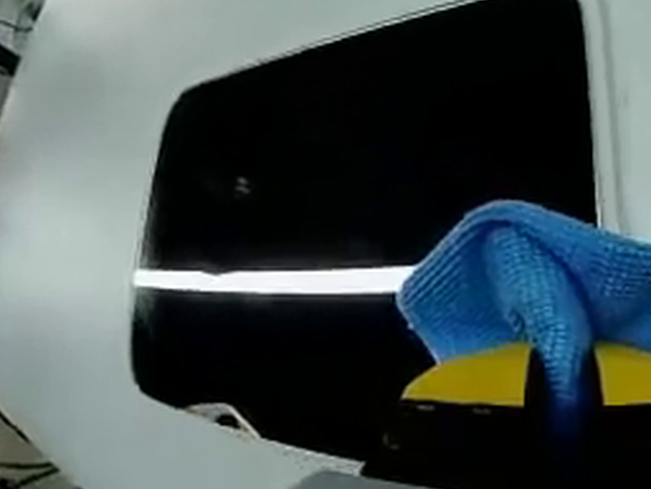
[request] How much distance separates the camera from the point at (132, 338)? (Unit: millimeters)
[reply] 268 mm
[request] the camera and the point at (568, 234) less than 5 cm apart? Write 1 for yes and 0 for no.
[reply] 0
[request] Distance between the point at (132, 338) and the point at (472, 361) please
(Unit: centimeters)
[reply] 21 cm
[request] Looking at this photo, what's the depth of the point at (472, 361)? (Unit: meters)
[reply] 0.10 m
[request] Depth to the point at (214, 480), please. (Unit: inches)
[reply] 8 in
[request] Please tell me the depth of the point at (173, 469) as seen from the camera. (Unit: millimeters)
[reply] 236 mm
